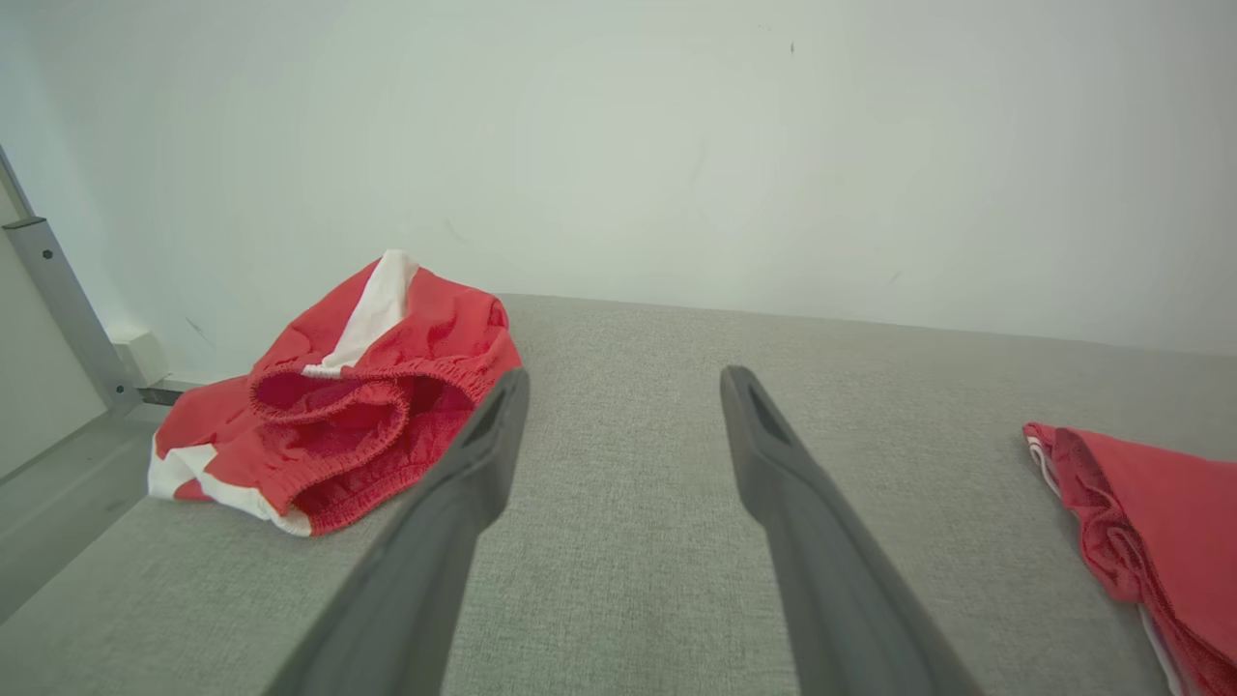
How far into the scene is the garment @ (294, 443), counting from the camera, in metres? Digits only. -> 0.228
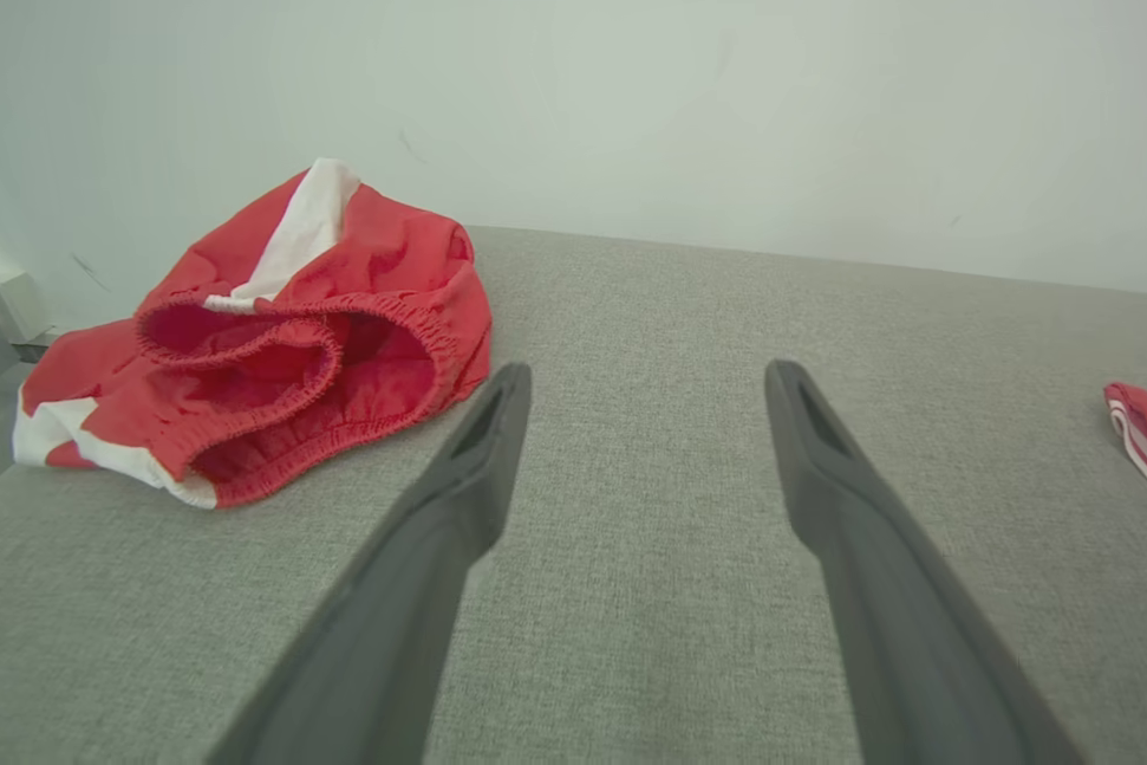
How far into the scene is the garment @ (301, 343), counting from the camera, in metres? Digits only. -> 0.228
